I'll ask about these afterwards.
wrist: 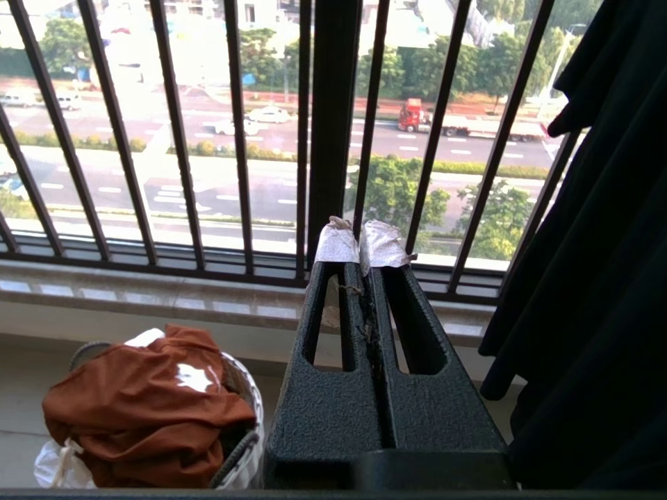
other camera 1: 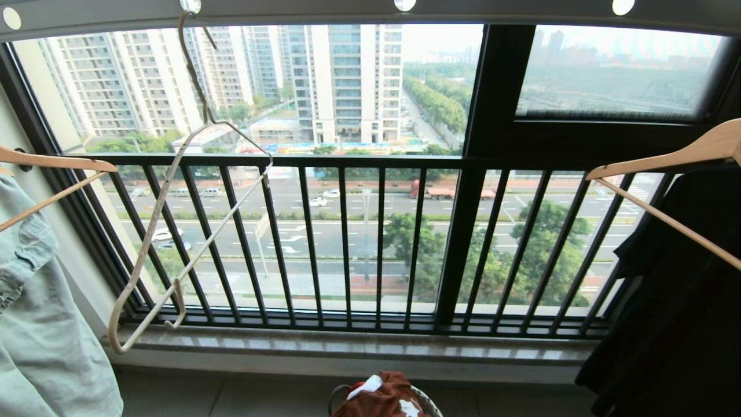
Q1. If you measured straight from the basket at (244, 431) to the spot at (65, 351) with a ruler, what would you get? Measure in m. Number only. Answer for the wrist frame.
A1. 0.789

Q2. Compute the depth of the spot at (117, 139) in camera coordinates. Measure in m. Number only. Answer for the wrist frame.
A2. 0.927

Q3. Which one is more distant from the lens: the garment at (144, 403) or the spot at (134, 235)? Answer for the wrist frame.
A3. spot at (134, 235)

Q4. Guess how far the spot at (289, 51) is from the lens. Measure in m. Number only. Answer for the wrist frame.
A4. 0.812

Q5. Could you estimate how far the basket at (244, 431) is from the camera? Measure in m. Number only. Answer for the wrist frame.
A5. 0.808

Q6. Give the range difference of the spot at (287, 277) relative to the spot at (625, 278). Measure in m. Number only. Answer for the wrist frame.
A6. 0.707

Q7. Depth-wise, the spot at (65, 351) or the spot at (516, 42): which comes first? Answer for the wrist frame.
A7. spot at (516, 42)

